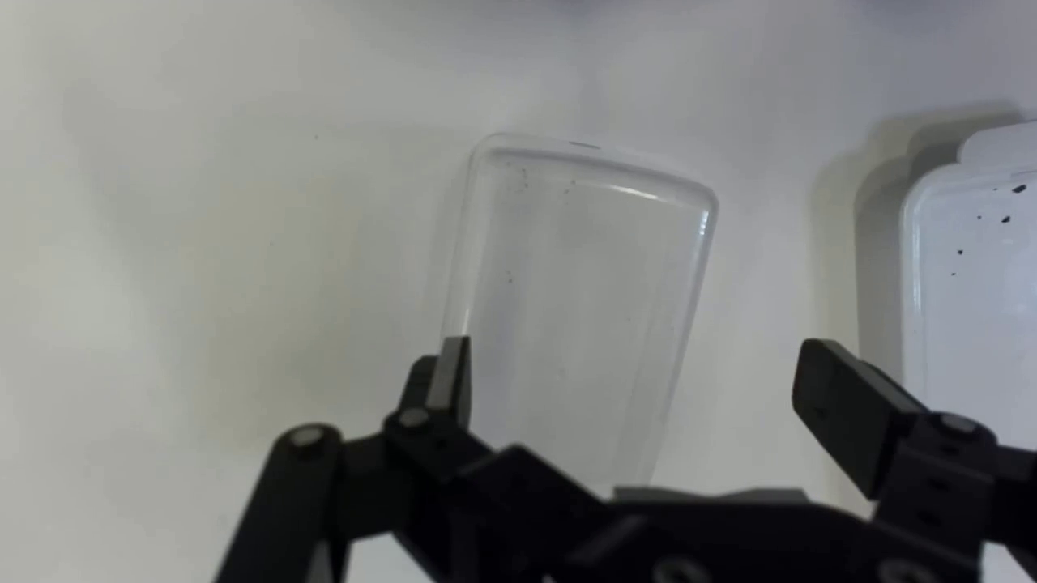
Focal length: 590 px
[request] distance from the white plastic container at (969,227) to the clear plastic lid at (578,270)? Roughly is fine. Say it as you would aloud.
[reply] six inches
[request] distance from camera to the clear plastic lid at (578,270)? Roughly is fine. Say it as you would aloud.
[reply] ten inches
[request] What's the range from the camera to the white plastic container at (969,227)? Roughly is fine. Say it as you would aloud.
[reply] ten inches
